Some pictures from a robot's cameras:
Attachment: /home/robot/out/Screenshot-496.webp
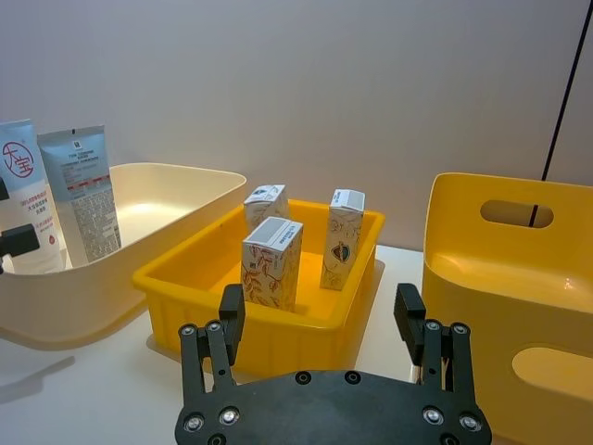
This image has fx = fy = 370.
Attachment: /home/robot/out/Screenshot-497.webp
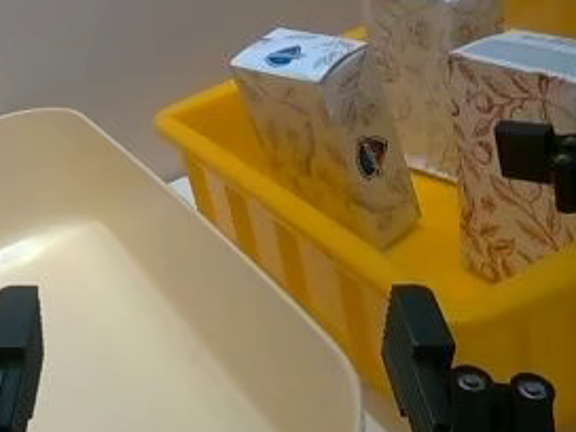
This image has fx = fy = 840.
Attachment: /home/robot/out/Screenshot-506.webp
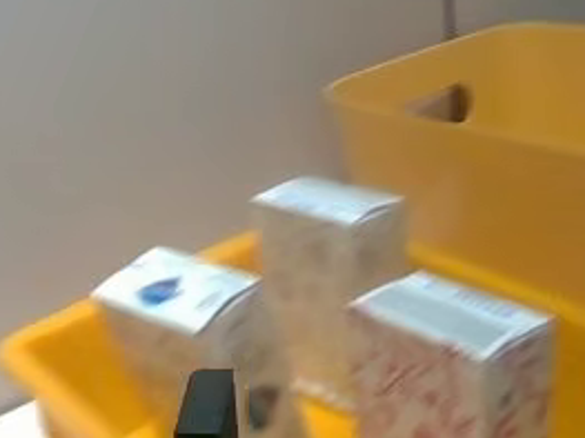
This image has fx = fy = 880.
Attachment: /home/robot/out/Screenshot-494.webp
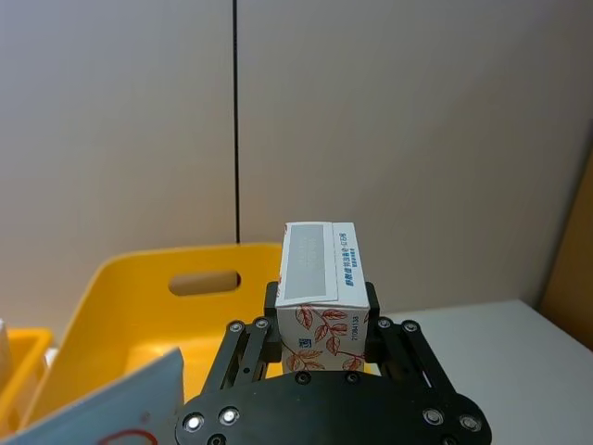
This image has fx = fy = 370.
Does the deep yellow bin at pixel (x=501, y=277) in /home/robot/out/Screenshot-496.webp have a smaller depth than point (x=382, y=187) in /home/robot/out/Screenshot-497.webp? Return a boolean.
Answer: False
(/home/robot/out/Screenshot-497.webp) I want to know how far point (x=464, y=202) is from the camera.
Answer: 35.8 cm.
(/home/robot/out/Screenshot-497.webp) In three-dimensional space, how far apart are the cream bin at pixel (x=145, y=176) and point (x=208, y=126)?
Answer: 9.0 cm.
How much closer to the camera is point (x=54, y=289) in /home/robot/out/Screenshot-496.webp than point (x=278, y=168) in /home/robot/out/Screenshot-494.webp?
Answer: 10.0 cm.
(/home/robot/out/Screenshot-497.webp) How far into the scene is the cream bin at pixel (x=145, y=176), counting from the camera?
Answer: 35.3 cm.
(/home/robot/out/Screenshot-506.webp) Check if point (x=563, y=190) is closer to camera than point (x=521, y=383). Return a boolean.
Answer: False
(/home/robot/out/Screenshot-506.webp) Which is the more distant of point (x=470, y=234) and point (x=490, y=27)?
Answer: Point (x=490, y=27).
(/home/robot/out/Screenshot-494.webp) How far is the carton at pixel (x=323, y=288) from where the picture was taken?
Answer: 14.7 cm.
